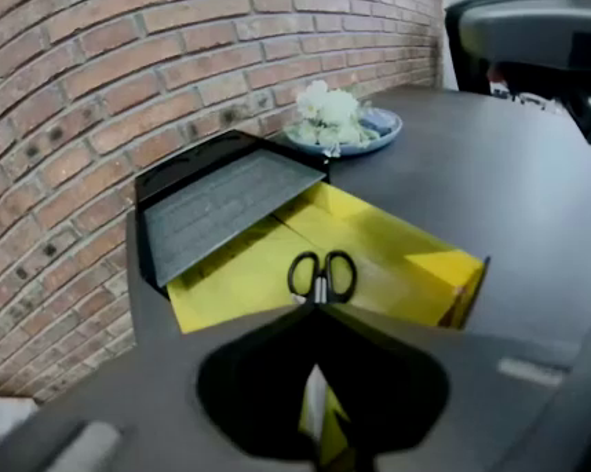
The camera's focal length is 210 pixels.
* **pixel of the dark grey tray:** (223, 204)
* **pixel of the open yellow container:** (229, 273)
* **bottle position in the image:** Not found.
